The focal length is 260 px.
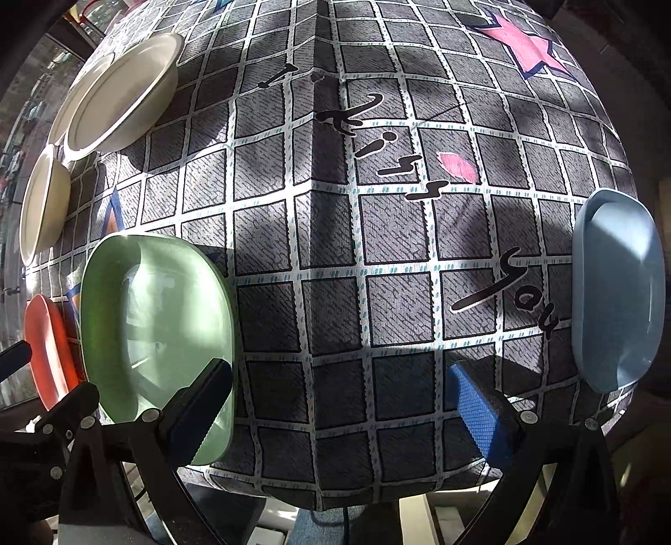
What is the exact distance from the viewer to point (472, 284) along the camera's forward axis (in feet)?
0.45

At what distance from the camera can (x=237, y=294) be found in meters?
0.15

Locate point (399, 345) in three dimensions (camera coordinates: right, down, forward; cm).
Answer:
(3.9, 3.4, 14.3)

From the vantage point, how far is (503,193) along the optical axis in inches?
5.13

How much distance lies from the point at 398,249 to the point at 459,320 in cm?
5.5

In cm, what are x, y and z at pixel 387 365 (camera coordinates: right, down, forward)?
(3.3, 4.6, 14.3)

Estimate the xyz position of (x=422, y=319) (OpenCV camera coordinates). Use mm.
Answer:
(52, 19, 141)

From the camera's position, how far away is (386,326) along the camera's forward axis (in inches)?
5.63

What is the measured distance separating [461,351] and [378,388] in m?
0.06

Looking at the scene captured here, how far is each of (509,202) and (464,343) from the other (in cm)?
9.5

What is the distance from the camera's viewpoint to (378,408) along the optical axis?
143 millimetres

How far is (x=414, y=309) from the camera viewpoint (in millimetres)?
141

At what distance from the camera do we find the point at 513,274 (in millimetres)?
131

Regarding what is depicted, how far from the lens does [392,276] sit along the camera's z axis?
14.2cm

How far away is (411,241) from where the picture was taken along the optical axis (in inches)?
5.53
